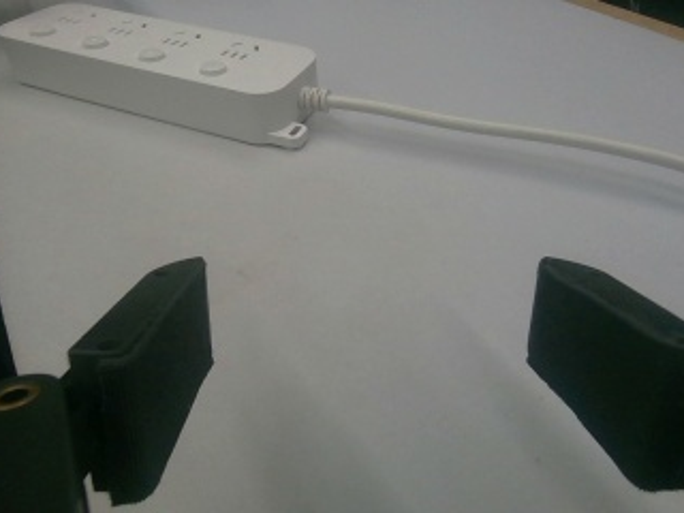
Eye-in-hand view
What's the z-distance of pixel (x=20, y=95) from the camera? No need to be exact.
About 29 centimeters.
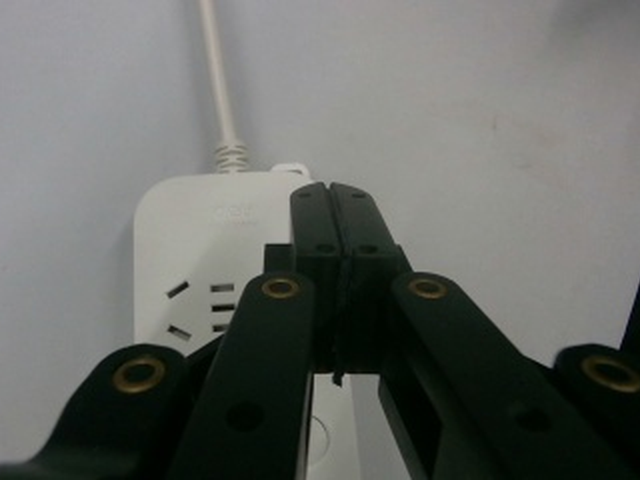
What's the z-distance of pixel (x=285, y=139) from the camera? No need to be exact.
About 19 centimeters.
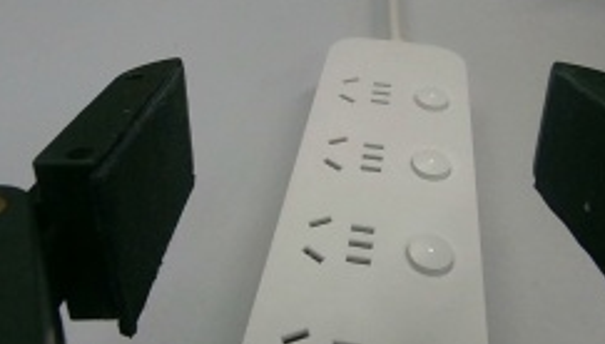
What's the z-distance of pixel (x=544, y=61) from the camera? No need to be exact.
About 31 centimeters.
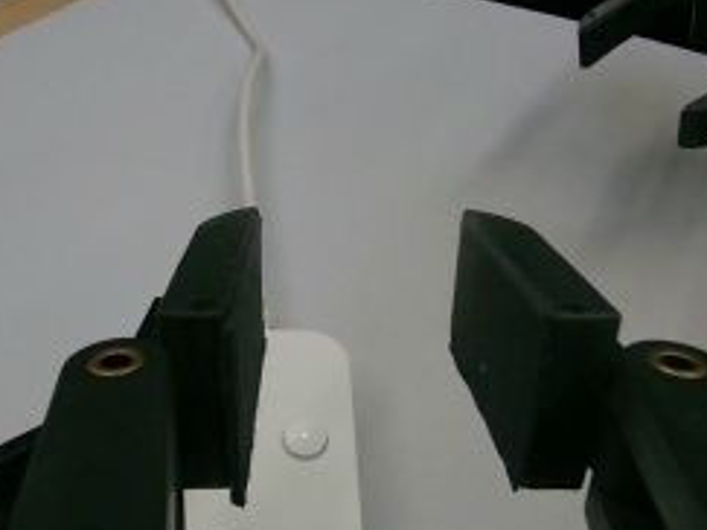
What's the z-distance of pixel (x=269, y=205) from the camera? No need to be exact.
About 34 centimeters.
